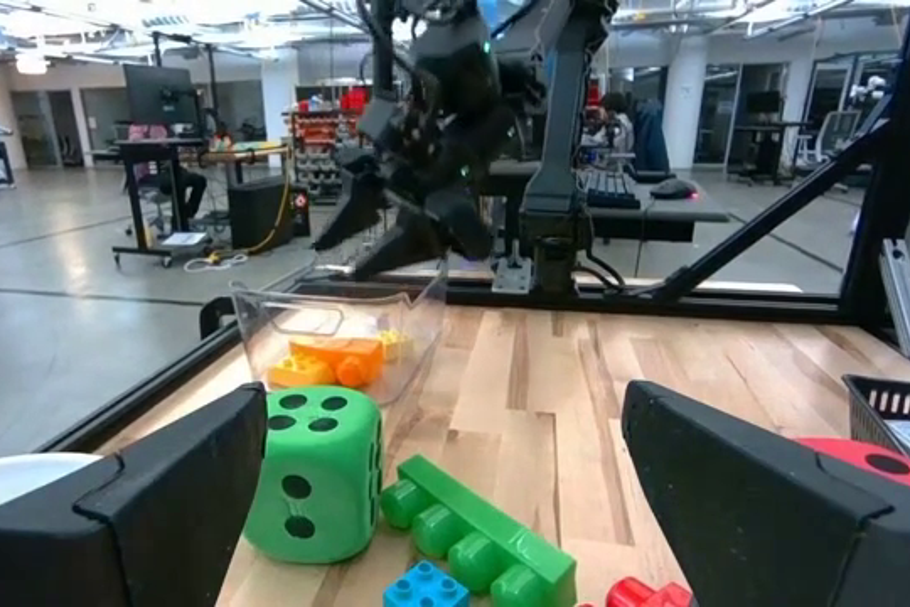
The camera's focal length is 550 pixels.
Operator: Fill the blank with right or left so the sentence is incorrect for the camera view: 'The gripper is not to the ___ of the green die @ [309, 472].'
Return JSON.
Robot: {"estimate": "right"}
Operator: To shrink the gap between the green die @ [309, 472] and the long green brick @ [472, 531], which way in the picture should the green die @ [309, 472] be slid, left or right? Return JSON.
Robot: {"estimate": "right"}
